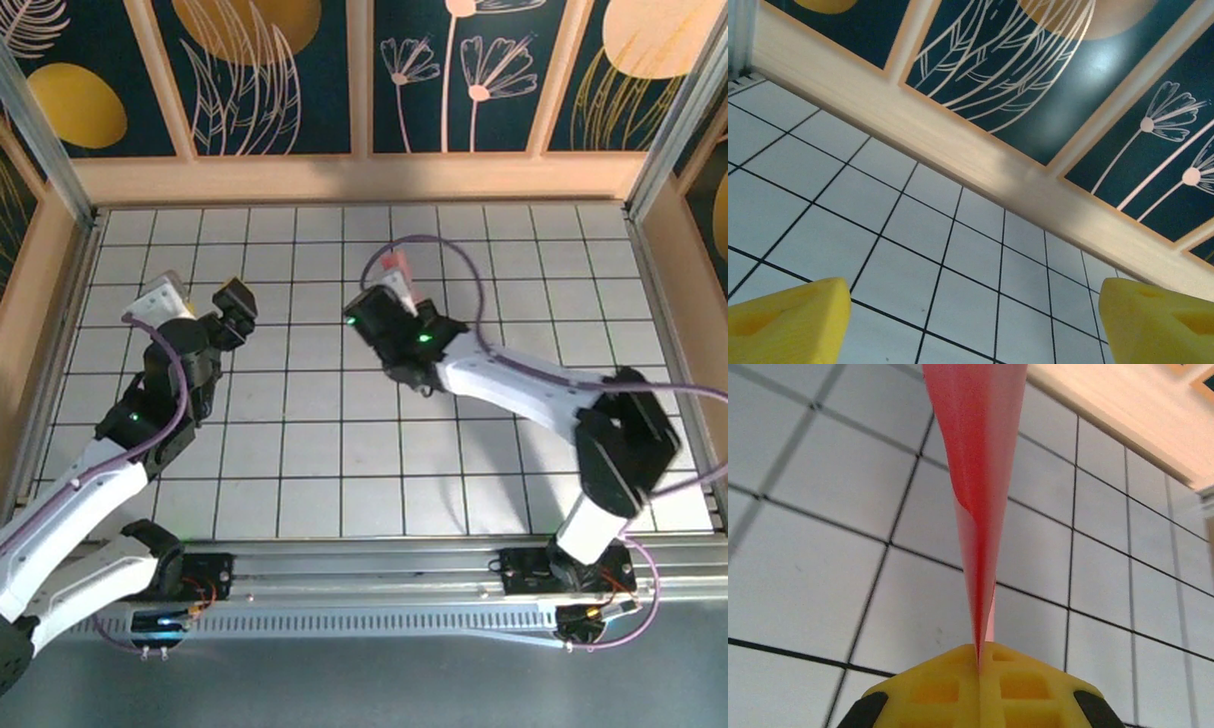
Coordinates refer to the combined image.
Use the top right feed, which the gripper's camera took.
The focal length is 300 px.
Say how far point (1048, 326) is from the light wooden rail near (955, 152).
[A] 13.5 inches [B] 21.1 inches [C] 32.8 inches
[A] 13.5 inches
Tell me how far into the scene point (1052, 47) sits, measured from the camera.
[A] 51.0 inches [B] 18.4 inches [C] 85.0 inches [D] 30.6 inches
[B] 18.4 inches
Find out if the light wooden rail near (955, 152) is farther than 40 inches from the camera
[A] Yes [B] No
[B] No
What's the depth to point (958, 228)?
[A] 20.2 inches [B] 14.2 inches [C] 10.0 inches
[A] 20.2 inches
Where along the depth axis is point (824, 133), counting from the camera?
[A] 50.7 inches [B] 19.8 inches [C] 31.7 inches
[B] 19.8 inches
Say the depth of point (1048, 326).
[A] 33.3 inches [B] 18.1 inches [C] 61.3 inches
[B] 18.1 inches
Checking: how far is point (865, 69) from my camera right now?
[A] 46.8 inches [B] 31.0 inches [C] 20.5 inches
[C] 20.5 inches
